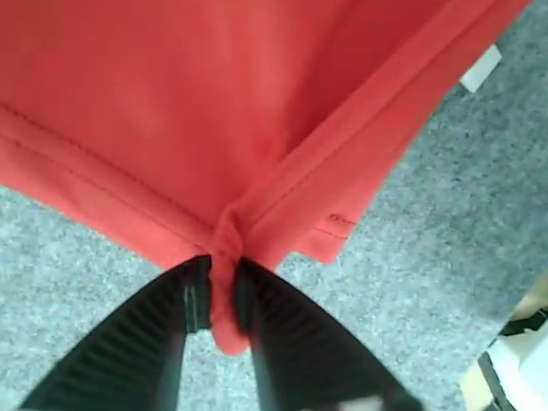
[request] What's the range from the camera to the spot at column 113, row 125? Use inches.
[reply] 5.3 in
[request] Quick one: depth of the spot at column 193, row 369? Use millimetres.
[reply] 193 mm
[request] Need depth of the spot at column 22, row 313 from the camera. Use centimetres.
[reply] 15.8 cm
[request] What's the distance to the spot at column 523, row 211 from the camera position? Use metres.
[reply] 0.194 m
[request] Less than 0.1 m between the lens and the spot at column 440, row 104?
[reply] No
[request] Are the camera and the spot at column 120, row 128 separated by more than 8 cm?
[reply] Yes
